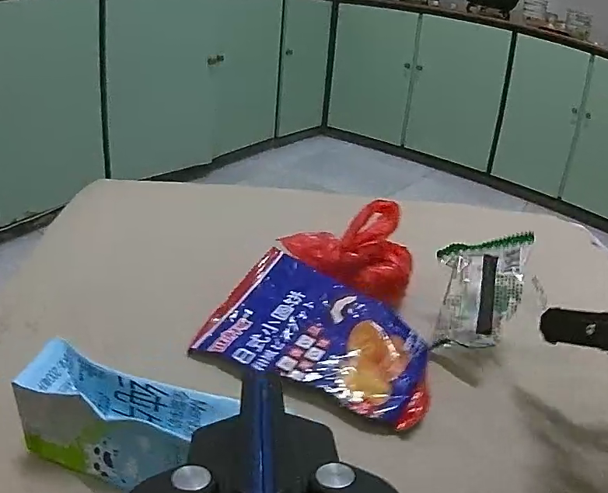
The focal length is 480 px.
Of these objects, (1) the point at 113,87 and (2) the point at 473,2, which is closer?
(1) the point at 113,87

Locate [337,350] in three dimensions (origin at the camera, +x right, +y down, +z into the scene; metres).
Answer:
(0.018, 0.055, 0.249)

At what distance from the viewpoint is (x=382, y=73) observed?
2.204 meters

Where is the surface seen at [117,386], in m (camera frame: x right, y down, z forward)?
(-0.074, 0.056, 0.174)

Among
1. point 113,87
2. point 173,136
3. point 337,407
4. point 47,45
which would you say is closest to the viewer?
point 337,407

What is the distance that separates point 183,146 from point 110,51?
504 millimetres

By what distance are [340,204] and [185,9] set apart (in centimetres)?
136.7

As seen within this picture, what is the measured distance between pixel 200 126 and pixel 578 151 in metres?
1.581

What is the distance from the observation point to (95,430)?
0.164 meters

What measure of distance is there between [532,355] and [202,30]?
5.397 feet

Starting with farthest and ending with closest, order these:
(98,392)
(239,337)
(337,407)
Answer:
(239,337) → (337,407) → (98,392)

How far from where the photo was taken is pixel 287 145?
2292 mm

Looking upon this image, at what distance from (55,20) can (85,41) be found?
12.7cm

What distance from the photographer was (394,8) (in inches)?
80.12

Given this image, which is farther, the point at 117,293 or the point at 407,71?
the point at 407,71

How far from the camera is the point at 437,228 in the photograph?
44.0 cm

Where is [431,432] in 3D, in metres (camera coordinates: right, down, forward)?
(0.067, 0.095, 0.227)

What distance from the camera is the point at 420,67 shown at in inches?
82.05

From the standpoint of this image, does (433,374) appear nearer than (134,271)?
Yes

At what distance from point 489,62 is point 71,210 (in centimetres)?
197.2

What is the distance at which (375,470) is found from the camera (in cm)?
20.3

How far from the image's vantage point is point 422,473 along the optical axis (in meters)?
0.204

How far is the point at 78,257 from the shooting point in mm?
332
